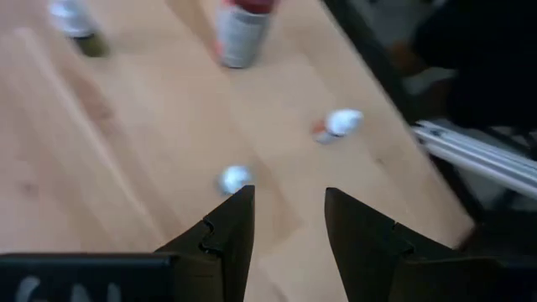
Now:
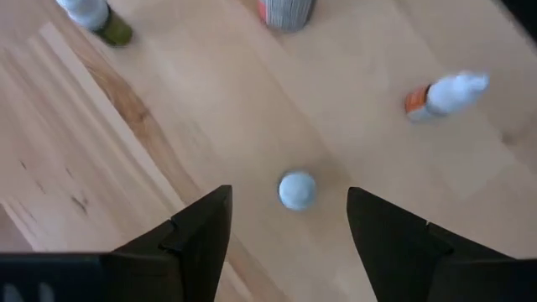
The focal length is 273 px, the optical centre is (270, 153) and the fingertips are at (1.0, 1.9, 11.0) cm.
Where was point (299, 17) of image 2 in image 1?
[246, 58]
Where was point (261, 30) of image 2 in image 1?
[214, 64]
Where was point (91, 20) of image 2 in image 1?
[84, 33]
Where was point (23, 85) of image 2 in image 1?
out of view
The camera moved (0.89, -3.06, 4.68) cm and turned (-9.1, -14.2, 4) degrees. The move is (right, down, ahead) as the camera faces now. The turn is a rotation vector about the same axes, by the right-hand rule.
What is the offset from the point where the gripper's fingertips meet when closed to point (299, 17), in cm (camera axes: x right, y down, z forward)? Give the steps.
In image 1: (246, 58)
Lens distortion: small, but the shift is too small to rely on once the turn is undone
Depth by eye ≈ 15.2 cm
Right of the camera = (x − centre x) × depth ÷ focal length = (299 − 270) × 15.2 ÷ 273 = 1.6 cm
Down from the camera = (y − centre y) × depth ÷ focal length = (17 − 153) × 15.2 ÷ 273 = -7.6 cm
From the fingertips = (right, down, depth) − fingertips = (1.6, -7.6, 15.2) − (1.0, 1.9, 11.0) = (0.6, -9.5, 4.2) cm
If I closed now, would that point be between the fingertips? no
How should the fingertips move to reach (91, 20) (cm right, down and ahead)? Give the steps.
In image 1: (84, 33)
Lens distortion: small
Without the rotation = (84, 33) rotated by (9.1, 14.2, -4) degrees = (152, 8)
Parallax in x = 152 − 91 = 61 px
Pixels from centre = 152 − 270 = -118 px
Depth = (focal length × move right − pixels from centre × move ahead) ÷ parallax = (273 × 0.89 − (-118) × 4.68) ÷ 61 = (242.97 − (-552.24)) ÷ 61 = 795.21 ÷ 61 = 13.0 cm
Right of the camera ≈ -8.7 cm
Down from the camera ≈ -6.4 cm
From the fingertips = (right, down, depth) − fingertips = (-8.7, -6.4, 13.0) − (1.0, 1.9, 11.0) = (-9.7, -8.3, 2.0) cm
If I closed now, would that point be between the fingertips? no
